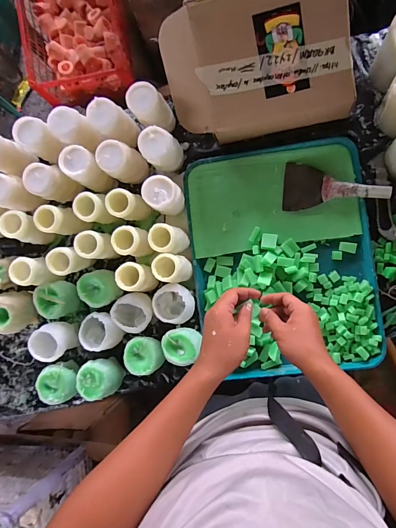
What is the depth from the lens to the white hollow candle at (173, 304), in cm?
64.0
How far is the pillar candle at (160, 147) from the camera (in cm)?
62.4
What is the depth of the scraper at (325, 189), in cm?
62.4
